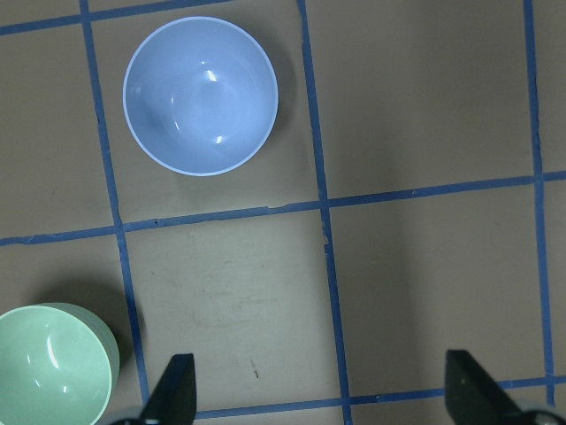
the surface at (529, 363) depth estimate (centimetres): 44.9
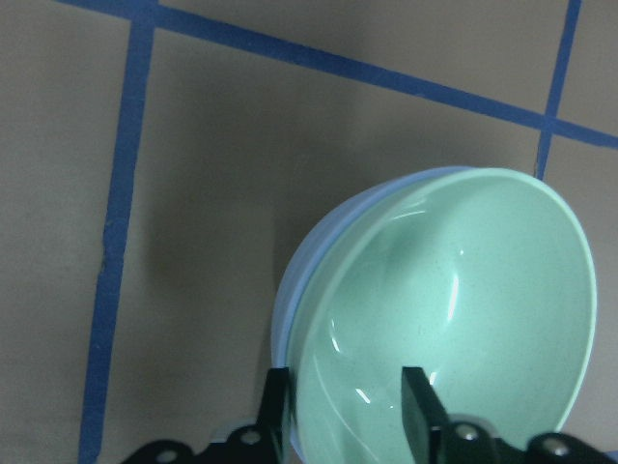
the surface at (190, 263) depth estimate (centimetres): 21.8
